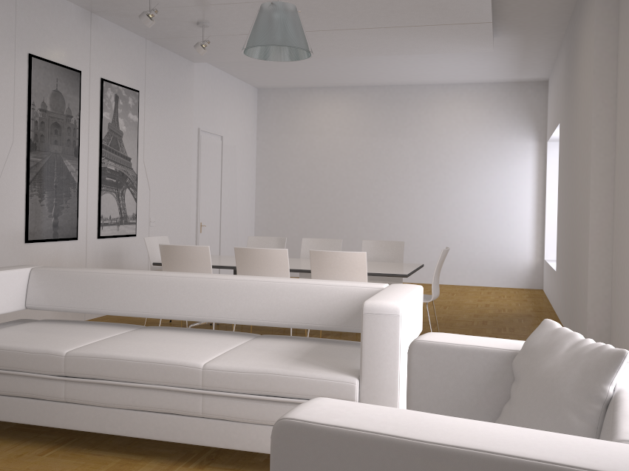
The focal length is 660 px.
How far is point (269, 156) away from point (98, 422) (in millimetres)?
9246

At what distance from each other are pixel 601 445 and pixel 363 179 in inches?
419

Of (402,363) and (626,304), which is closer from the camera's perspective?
(402,363)

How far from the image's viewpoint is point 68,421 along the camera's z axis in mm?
3342

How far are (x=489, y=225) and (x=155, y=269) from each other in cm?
641

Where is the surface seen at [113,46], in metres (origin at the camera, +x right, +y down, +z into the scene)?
(-2.29, -2.15, 7.44)

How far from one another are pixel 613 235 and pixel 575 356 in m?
3.99

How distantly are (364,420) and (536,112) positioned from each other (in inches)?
415

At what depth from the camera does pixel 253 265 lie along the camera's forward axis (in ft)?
18.1

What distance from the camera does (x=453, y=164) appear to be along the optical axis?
11289mm

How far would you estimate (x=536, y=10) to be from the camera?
278 inches

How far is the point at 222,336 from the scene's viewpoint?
3733 mm

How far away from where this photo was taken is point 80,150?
22.8 feet

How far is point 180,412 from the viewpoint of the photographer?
125 inches

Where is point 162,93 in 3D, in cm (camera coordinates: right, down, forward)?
(-198, -186, 856)

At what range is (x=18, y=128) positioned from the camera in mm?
6058

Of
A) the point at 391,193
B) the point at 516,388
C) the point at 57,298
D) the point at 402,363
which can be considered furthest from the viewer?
the point at 391,193

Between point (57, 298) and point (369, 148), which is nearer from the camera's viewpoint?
point (57, 298)

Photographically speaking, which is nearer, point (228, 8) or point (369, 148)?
point (228, 8)

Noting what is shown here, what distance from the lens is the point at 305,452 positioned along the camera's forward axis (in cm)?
131

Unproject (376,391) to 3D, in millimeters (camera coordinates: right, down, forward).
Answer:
(273, 686, 2897)

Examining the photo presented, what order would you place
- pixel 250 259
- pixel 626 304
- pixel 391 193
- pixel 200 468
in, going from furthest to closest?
pixel 391 193, pixel 250 259, pixel 626 304, pixel 200 468

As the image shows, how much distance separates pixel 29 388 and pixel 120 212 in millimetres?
4496
